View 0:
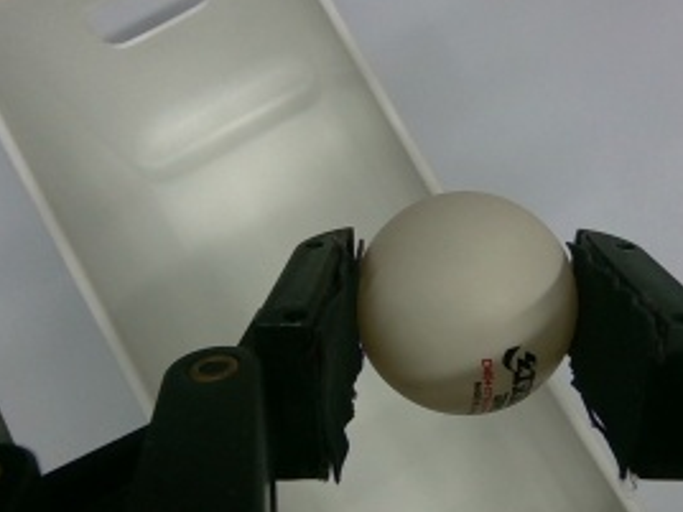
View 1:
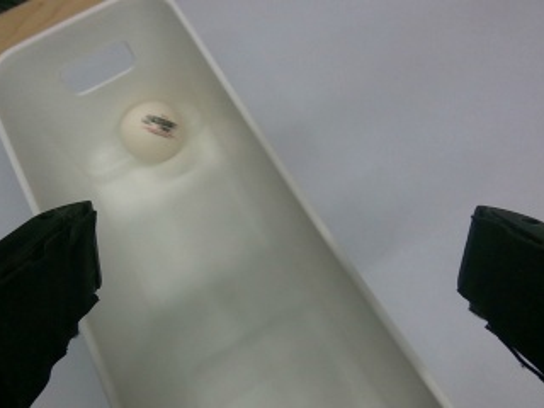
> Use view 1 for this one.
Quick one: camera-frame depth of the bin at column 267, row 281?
22.4 cm
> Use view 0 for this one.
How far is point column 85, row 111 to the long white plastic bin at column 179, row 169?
4.7 cm
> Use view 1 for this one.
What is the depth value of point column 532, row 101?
25.9 cm
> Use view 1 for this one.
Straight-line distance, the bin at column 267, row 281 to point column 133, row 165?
12.0 cm
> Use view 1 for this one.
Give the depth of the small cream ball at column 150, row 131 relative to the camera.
22.0 cm
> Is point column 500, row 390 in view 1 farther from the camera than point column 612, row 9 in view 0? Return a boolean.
false
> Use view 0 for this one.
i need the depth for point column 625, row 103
23.4 cm
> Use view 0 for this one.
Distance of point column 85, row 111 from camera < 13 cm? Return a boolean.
false
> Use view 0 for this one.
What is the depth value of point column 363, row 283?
9.7 cm
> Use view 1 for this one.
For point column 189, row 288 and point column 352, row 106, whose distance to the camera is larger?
point column 352, row 106
